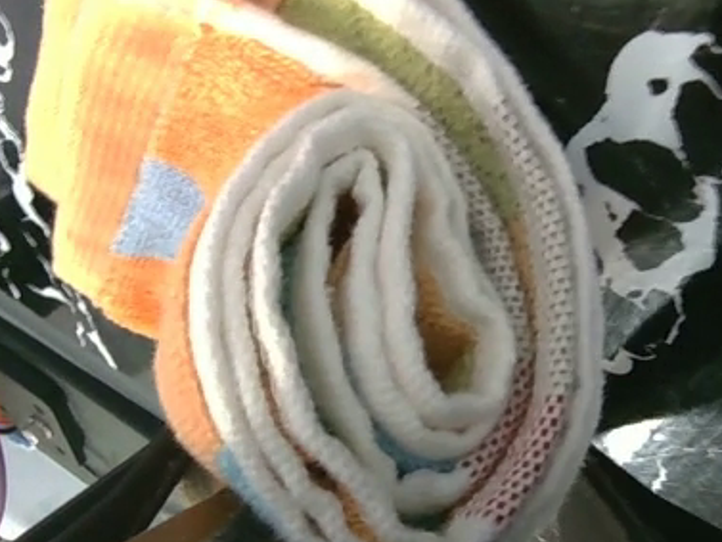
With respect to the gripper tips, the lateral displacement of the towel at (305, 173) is 1.4 cm to the left.
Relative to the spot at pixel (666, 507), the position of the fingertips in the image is higher.
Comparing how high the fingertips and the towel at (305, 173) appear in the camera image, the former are lower.
